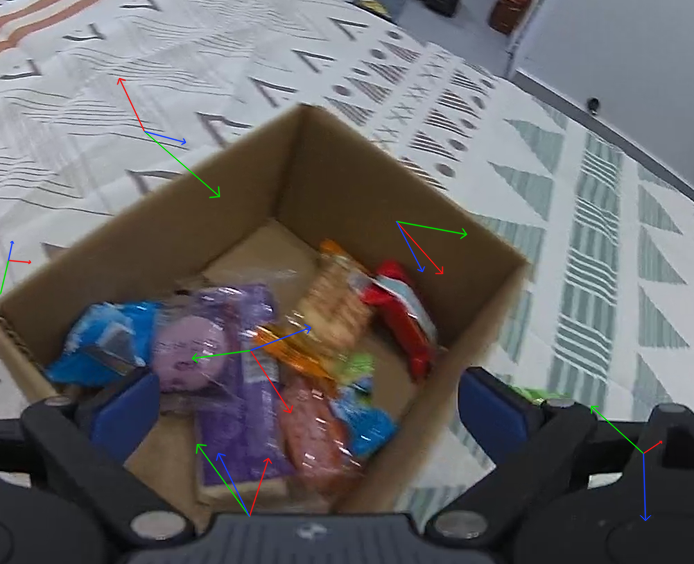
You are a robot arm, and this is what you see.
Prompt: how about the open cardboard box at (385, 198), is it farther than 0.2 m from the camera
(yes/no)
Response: yes

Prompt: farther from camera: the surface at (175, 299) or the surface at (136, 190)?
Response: the surface at (136, 190)

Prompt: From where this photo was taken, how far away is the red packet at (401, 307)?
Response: 0.283 m

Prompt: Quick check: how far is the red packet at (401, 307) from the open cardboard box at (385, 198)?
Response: 0.060 m

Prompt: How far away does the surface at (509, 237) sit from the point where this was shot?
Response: 0.412 m

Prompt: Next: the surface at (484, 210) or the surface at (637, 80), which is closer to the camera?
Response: the surface at (484, 210)

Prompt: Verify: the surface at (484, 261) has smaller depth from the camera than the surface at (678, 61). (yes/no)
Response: yes

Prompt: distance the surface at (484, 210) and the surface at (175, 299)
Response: 0.276 m

